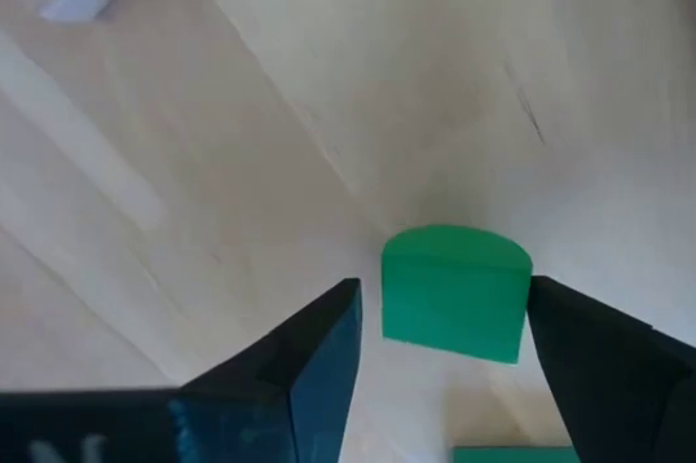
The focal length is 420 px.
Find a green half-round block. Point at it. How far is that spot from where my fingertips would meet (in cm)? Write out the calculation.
Where the fingertips would meet: pixel (446, 298), depth ≈ 10.9 cm
Green half-round block: pixel (454, 294), depth ≈ 10.8 cm
Ahead = object depth − fingertip depth = 10.8 − 10.9 = -0.1 cm
Right of the fingertips ≈ 0.2 cm
Down from the fingertips ≈ -0.1 cm
Distance = √(ahead² + right² + down²) = √((-0.1)² + 0.2² + (-0.1)²) = 0.2 cm
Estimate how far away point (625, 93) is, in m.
0.11
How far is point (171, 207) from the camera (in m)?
0.12
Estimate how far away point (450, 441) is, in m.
0.16
